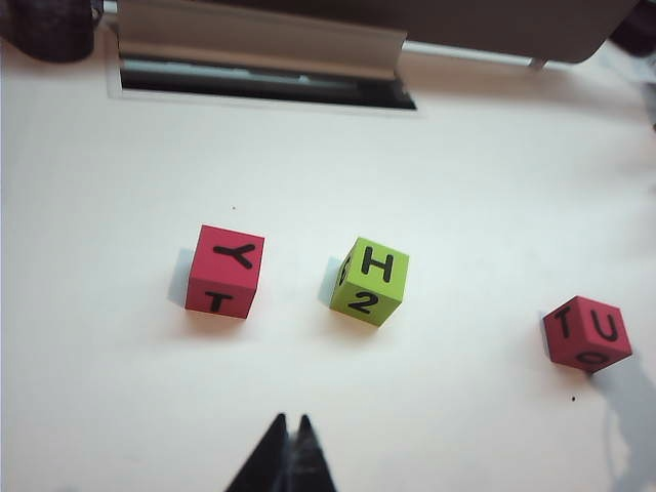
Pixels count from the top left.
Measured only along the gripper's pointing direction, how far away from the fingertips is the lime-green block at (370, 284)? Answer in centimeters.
~25.9 centimeters
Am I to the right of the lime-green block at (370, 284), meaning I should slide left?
no
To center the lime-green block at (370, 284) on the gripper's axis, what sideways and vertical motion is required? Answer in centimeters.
3.5 centimeters to the right, then 13.5 centimeters down
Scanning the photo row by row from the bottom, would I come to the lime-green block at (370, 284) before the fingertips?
no
